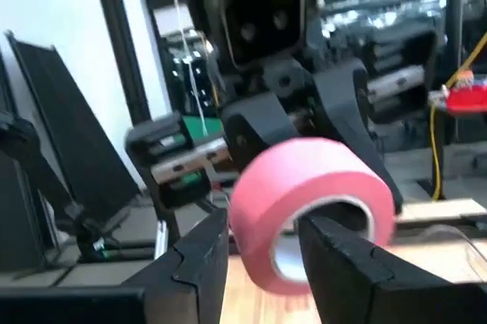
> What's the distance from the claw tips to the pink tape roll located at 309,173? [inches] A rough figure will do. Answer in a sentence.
The pink tape roll is located 1 inch from the end effector's fingertips.
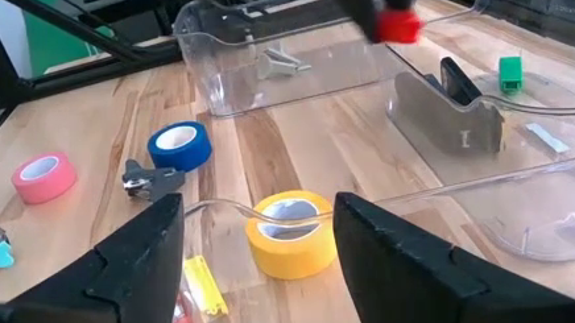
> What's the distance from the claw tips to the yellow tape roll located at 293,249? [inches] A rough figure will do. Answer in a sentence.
The yellow tape roll located at 293,249 is located 7 inches from the end effector's fingertips.
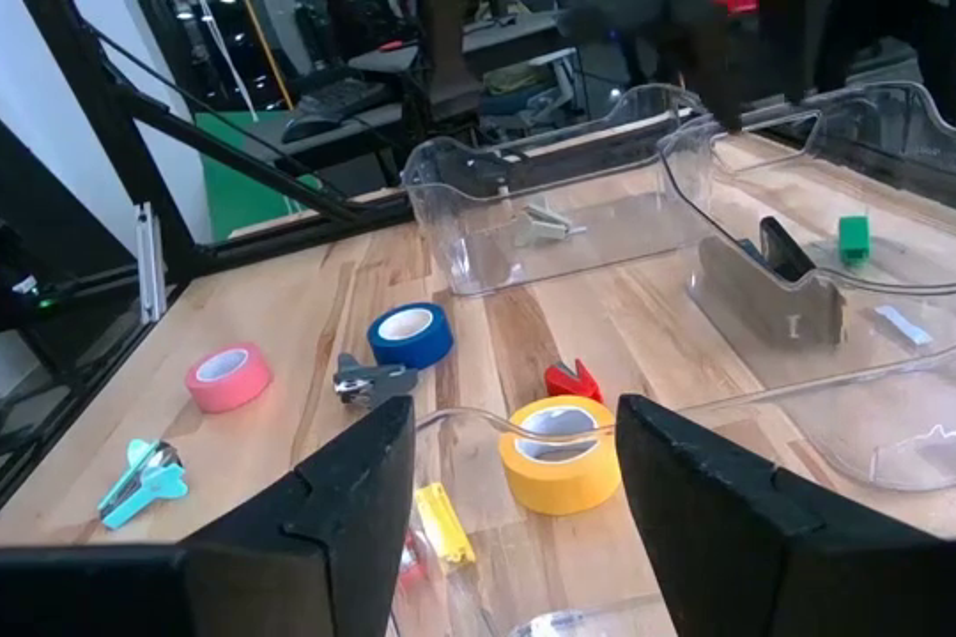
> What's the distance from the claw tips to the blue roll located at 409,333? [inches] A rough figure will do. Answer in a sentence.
The blue roll located at 409,333 is located 13 inches from the end effector's fingertips.
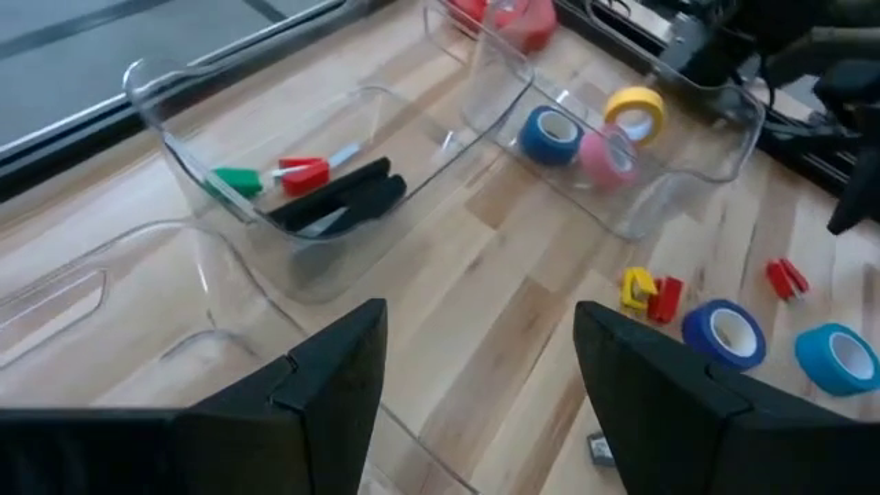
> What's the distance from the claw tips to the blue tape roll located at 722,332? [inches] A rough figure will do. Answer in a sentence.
The blue tape roll located at 722,332 is located 15 inches from the end effector's fingertips.
